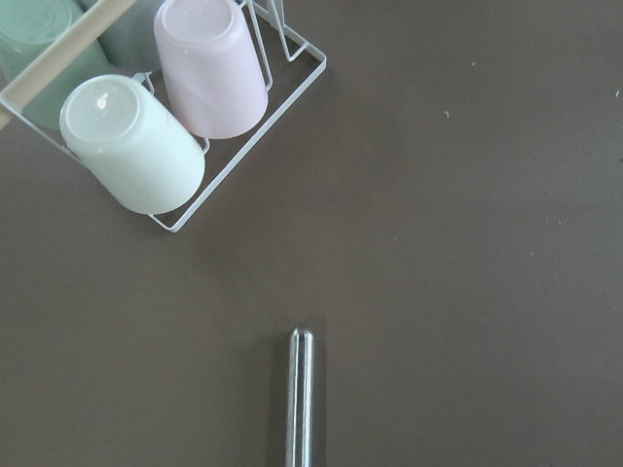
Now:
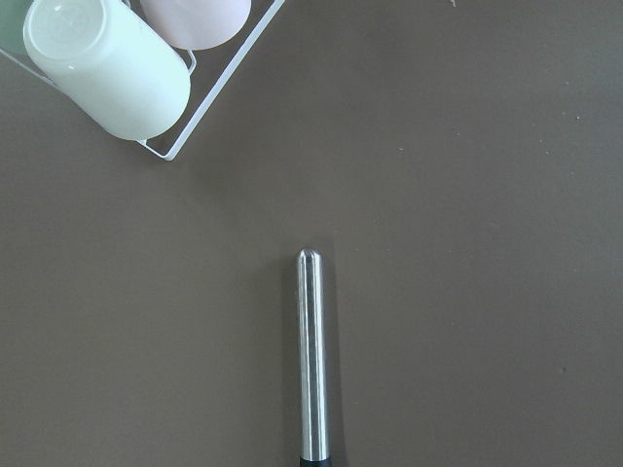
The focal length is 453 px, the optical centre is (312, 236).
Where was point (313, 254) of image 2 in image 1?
[306, 333]
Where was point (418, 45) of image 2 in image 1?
[414, 145]
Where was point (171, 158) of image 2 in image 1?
[176, 230]
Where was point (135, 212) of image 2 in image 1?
[135, 280]
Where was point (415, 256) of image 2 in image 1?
[404, 342]
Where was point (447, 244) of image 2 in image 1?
[435, 333]
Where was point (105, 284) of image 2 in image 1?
[96, 350]
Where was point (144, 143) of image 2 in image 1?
[152, 215]
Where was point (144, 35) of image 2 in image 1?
[169, 126]
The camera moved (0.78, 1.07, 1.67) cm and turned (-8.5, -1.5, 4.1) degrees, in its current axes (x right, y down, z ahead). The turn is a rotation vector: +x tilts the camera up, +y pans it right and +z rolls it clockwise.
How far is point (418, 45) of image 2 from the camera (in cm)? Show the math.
Same point in image 1: (414, 145)
Lens distortion: small
Without the rotation = (414, 145) rotated by (8.5, 1.5, -4.1) degrees = (422, 64)
Disparity in y = 64 - 45 = 19 px
Pixels from centre = 64 - 236 = -172 px
Depth = (focal length * move down - pixels from centre * move ahead) / disparity = (453 * 1.07 - (-172) * 1.67) / 19 = (484.71 - (-287.24)) / 19 = 771.95 / 19 = 40.6 cm
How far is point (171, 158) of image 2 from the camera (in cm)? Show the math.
Same point in image 1: (176, 230)
Lens distortion: small
Without the rotation = (176, 230) rotated by (8.5, 1.5, -4.1) degrees = (185, 172)
Disparity in x = 185 - 171 = 14 px
Pixels from centre = 185 - 312 = -127 px
Depth = (focal length * move right - pixels from centre * move ahead) / disparity = (453 * 0.78 - (-127) * 1.67) / 14 = (353.34 - (-212.09)) / 14 = 565.43 / 14 = 40.4 cm
